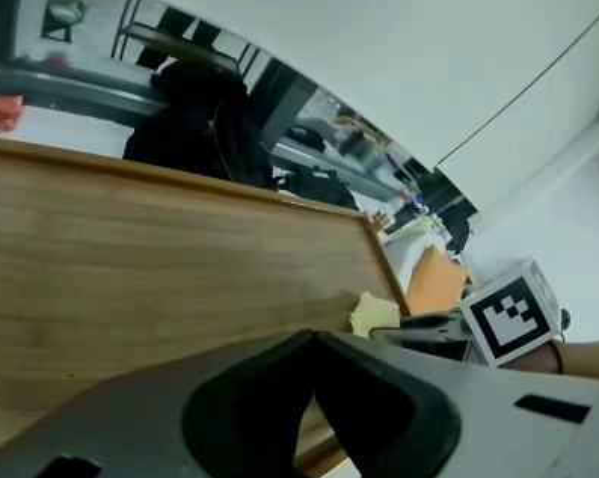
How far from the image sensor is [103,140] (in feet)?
1.479

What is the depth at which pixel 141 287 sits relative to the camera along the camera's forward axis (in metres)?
0.157

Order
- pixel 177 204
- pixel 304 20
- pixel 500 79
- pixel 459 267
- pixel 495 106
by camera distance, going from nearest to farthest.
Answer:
pixel 177 204 < pixel 304 20 < pixel 500 79 < pixel 495 106 < pixel 459 267

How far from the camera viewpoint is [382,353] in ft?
0.261

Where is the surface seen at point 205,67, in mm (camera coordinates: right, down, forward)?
(-325, -581, 627)

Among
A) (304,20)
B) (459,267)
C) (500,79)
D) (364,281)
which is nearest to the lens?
(364,281)

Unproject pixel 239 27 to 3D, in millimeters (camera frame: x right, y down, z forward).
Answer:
(-127, -425, 347)

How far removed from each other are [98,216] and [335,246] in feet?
0.910

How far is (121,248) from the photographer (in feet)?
0.518

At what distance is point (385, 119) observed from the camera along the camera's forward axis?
67.1 cm

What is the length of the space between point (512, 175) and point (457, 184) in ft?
2.777

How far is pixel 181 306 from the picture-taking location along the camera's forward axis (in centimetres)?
17.0

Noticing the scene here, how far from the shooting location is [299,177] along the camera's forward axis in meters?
0.845

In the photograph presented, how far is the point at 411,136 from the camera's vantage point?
774mm

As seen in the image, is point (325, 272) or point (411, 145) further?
point (411, 145)

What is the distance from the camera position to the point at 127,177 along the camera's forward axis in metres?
0.179

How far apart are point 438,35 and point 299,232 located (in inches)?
26.88

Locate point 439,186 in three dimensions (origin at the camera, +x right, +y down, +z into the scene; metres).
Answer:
(1.195, -0.438, 1.719)

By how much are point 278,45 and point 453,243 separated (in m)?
2.210

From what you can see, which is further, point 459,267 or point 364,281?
point 459,267

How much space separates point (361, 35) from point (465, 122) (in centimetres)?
68.0

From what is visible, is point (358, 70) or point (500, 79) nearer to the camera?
point (358, 70)

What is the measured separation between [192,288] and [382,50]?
2.184 feet
